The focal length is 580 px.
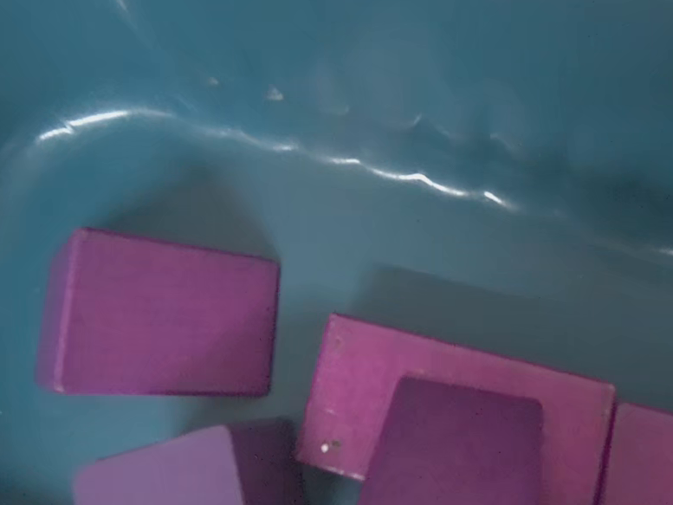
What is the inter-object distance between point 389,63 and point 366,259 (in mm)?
44

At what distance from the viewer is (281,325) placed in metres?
0.143

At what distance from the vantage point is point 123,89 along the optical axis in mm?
162

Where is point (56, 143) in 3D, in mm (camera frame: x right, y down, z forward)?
(-68, -26, 167)

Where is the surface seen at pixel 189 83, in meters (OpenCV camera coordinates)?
(-0.034, -0.038, 0.155)

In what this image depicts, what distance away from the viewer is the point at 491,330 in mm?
128

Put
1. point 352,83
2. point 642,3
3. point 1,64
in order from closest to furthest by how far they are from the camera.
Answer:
point 642,3 → point 352,83 → point 1,64

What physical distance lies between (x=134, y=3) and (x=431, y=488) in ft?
0.360

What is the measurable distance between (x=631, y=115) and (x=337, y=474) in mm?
94

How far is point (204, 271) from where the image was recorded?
0.136 meters

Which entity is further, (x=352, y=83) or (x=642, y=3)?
(x=352, y=83)

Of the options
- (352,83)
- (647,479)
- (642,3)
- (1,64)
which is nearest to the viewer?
(642,3)

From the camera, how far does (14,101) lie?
164 millimetres

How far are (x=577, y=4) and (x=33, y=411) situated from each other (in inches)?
5.81

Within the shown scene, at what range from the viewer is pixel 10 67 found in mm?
158

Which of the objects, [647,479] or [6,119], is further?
[6,119]

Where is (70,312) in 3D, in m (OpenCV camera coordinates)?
(-0.049, 0.011, 0.125)

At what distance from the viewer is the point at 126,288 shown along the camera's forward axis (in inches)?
5.09

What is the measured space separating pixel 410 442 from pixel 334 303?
4.6 centimetres

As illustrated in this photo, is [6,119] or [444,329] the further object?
[6,119]

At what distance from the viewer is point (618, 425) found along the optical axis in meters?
0.100

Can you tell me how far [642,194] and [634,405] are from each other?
0.043 metres

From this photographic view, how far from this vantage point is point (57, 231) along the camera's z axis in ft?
0.536
